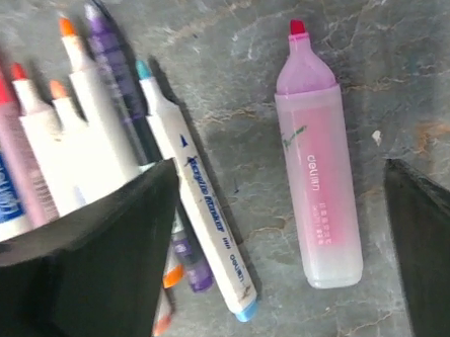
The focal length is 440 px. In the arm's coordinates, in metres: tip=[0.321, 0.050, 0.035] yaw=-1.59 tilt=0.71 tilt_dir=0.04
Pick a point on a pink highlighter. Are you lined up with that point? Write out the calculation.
Pink highlighter: at (308, 97)
Going straight down, the gripper lands at: (284, 158)
Gap right in the picture ≈ 0.010 m
Gap up in the picture ≈ 0.023 m
Picture right, in the arm's axes = (cos(yaw), sin(yaw)) = (cos(-1.59), sin(-1.59)) = (-0.019, -1.000)
Picture up, in the arm's axes = (-sin(yaw), cos(yaw)) = (1.000, -0.019)
Move = gap right × picture right + gap up × picture up = 0.010 × (-0.019, -1.000) + 0.023 × (1.000, -0.019) = (0.023, -0.010) m
New position = tip + move = (0.321, 0.050) + (0.023, -0.010) = (0.344, 0.040) m
Length of the move = √(0.023² + (-0.010)²) = 0.025 m
Lined up (within 0.02 m)? 0.025 ≥ 0.02, so no
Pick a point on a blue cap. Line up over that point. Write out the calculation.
Blue cap: at (245, 315)
Going straight down, the gripper lands at: (284, 158)
Gap right in the picture ≈ -0.016 m
Gap up in the picture ≈ -0.066 m
Picture right, in the arm's axes = (cos(yaw), sin(yaw)) = (cos(-1.59), sin(-1.59)) = (-0.019, -1.000)
Picture up, in the arm's axes = (-sin(yaw), cos(yaw)) = (1.000, -0.019)
Move = gap right × picture right + gap up × picture up = -0.016 × (-0.019, -1.000) + (-0.066) × (1.000, -0.019) = (-0.066, 0.017) m
New position = tip + move = (0.321, 0.050) + (-0.066, 0.017) = (0.255, 0.067) m
Length of the move = √((-0.066)² + 0.017²) = 0.068 m
Lined up already (within 0.02 m)? 0.068 ≥ 0.02, so no
